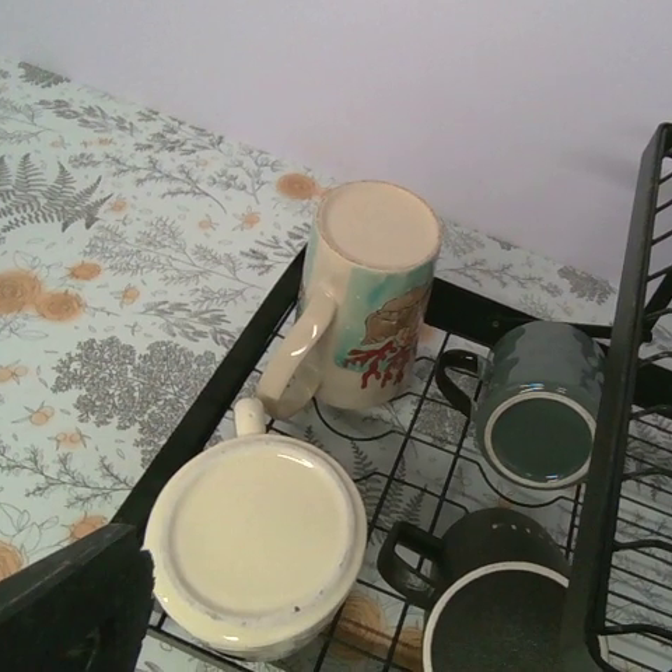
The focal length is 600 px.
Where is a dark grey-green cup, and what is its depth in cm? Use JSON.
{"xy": [539, 406], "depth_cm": 36.6}
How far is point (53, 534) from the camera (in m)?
0.366
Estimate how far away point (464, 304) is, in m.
0.461
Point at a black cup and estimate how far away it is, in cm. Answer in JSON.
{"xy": [501, 609], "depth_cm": 26.7}
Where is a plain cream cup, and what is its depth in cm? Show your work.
Position in the image: (255, 541)
Endpoints: (183, 629), (329, 456)
Size in the image = √((329 − 183)² + (629 − 456)²) = 226 px
Physical size ≈ 10.0 cm
Depth = focal length × physical size / size in the image = 600 × 10.0 / 226 = 26.5 cm
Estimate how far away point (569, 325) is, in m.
0.428
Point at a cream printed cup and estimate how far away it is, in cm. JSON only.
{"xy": [366, 294], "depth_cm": 33.9}
